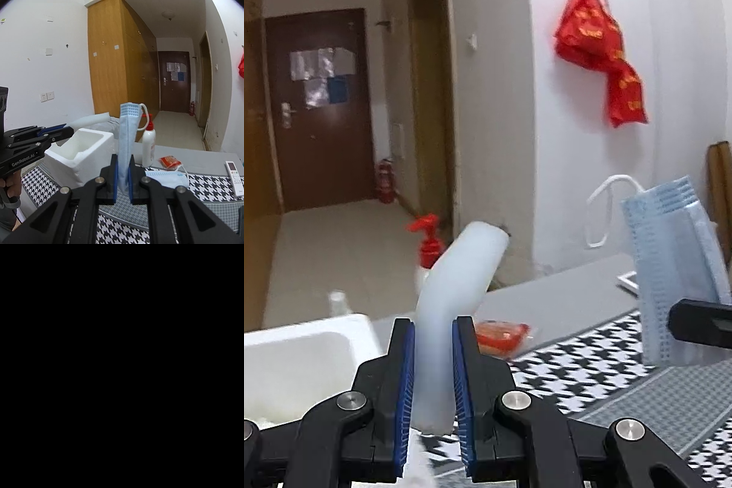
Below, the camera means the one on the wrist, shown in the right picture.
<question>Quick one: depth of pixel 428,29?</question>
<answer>It's roughly 8ft from the lens.</answer>
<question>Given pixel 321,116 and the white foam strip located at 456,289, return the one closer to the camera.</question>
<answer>That would be the white foam strip located at 456,289.</answer>
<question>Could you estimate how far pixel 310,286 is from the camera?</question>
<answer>Estimated at 7ft.</answer>
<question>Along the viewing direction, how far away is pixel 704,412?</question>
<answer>It's roughly 1ft from the lens.</answer>
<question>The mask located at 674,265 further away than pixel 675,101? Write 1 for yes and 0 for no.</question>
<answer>0</answer>
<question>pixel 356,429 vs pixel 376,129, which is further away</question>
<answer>The more distant is pixel 376,129.</answer>
